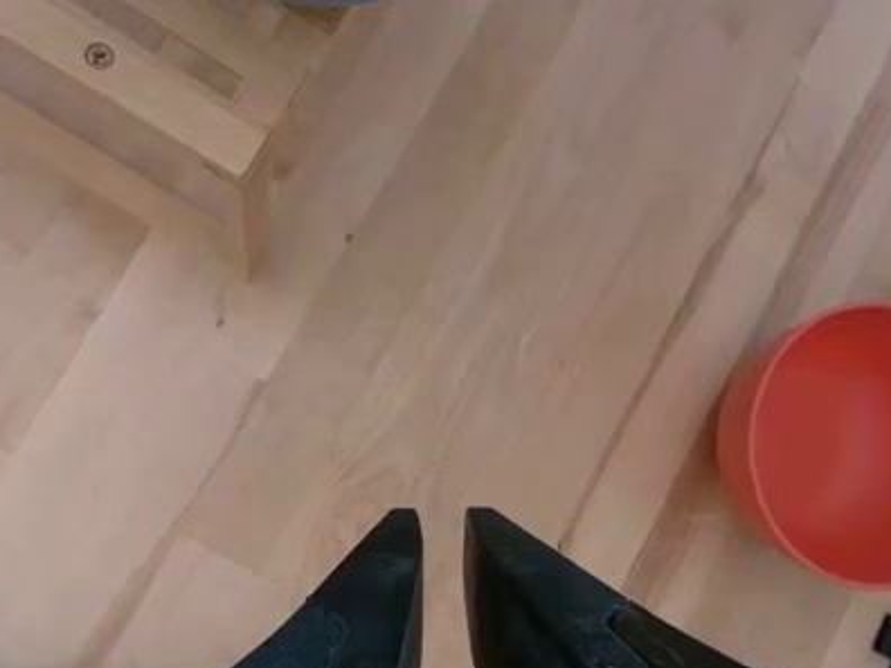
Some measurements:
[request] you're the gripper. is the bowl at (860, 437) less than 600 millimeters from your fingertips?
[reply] yes
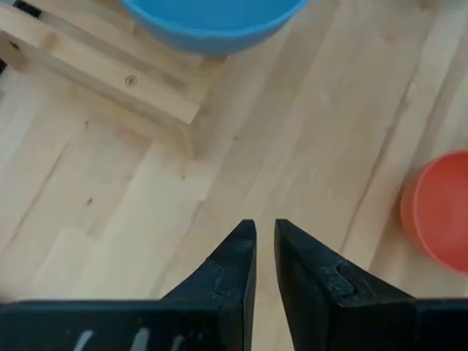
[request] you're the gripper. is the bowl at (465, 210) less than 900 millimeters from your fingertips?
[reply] yes
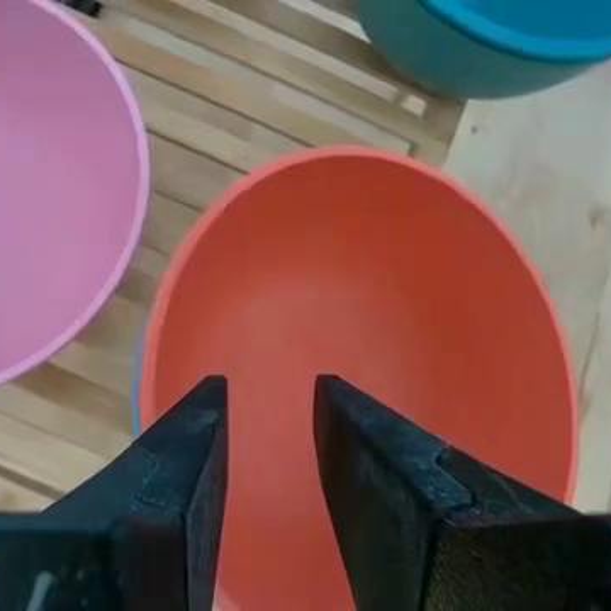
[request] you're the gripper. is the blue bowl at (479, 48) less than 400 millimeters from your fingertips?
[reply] yes
